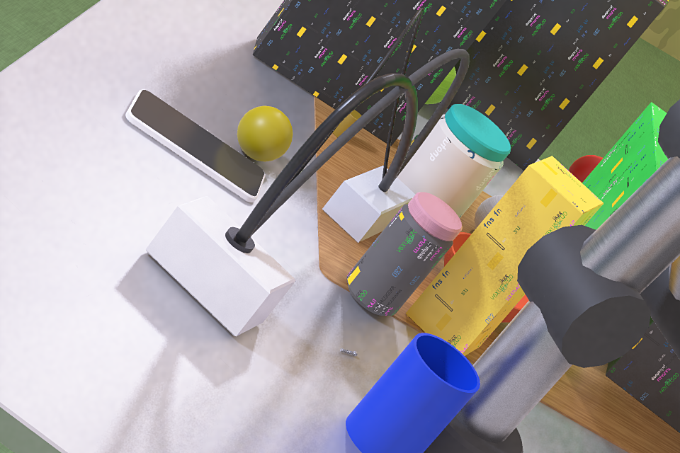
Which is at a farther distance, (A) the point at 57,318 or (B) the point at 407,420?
(B) the point at 407,420

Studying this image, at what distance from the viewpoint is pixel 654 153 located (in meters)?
2.07

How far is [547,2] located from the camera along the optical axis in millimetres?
2318

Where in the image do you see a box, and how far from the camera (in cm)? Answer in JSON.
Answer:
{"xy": [497, 255], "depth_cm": 180.7}

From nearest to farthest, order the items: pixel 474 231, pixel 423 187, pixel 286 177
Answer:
pixel 286 177 < pixel 474 231 < pixel 423 187

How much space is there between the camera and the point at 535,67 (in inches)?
92.36

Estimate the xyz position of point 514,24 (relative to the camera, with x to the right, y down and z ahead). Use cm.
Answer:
(21.7, -25.1, 233.7)

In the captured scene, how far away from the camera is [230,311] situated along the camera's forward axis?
161.7 cm

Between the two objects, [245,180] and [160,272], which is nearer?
[160,272]

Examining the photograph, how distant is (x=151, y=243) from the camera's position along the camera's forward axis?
1.64 meters

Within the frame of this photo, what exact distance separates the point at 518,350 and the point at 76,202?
1.336 ft

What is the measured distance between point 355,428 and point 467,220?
0.58 m

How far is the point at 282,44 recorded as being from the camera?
2124mm

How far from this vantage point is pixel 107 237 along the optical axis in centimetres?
162.5

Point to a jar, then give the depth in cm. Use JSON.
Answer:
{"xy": [457, 158], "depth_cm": 197.7}

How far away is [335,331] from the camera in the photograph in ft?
5.73

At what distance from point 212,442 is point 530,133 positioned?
3.275 ft

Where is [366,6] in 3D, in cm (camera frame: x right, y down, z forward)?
(3.0, -24.6, 209.8)

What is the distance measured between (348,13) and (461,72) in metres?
0.33
